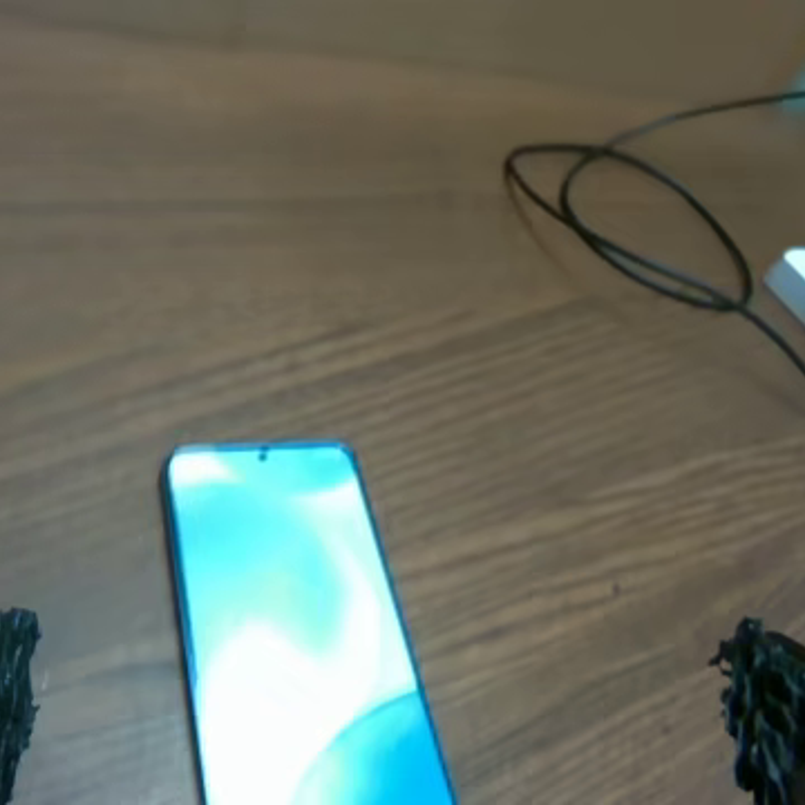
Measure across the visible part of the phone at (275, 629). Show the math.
Real size ≈ 7.3 cm
Edges: (184, 642), (399, 613)
Size in pixels = √((399 − 184)² + (642 − 613)²) = 217 px
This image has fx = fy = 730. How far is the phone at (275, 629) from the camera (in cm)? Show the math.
Distance from the camera = focal length × real size / size in pixels = 730 × 7.3 / 217 = 24.6 cm
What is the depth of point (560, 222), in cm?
49.1
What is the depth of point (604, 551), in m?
0.32
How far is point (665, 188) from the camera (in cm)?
58.6
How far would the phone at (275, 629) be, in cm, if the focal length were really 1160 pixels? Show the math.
Distance from the camera = focal length × real size / size in pixels = 1160 × 7.3 / 217 = 39.0 cm
